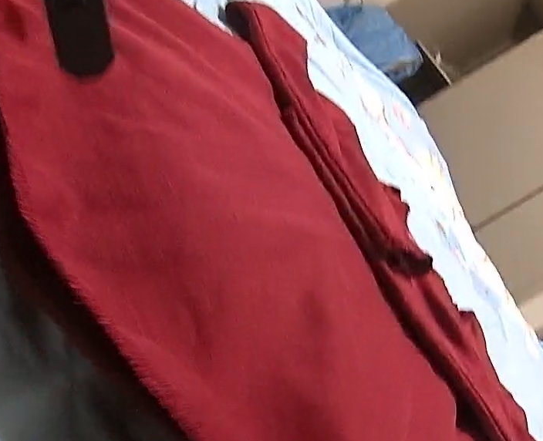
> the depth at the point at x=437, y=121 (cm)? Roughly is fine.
~351 cm
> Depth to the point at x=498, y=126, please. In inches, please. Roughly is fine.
~130 in
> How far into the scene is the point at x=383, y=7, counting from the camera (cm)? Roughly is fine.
~341 cm
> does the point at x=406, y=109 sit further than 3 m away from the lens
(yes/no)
no
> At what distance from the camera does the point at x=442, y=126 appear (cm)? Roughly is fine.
~348 cm
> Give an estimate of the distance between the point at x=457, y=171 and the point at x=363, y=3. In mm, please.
~1176 mm
